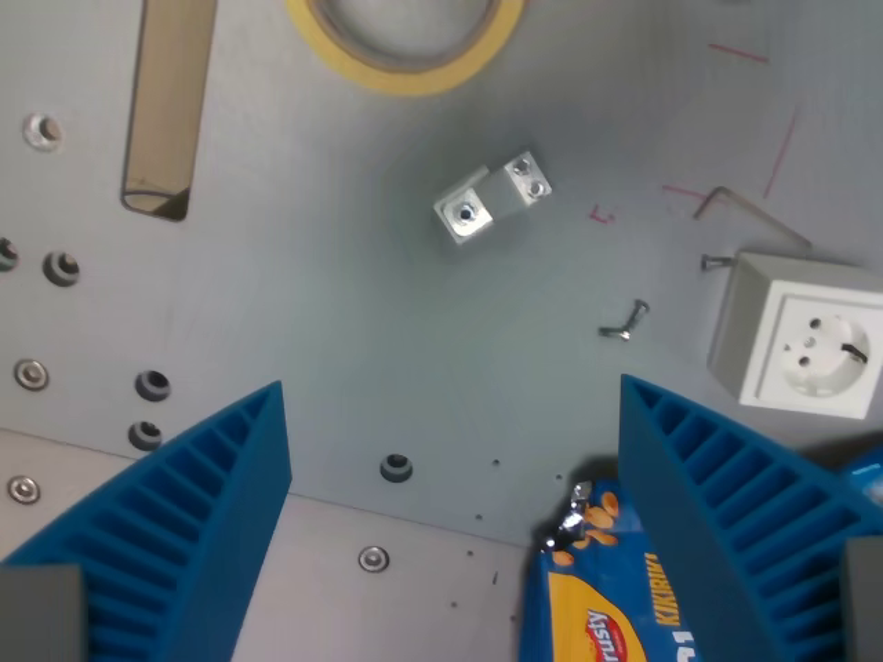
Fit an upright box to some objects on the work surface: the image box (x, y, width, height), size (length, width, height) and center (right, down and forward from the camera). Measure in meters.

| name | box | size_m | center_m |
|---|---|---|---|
| silver metal bracket | [433, 152, 119, 92] | [0.051, 0.025, 0.031] | [0.023, -0.065, 0.395] |

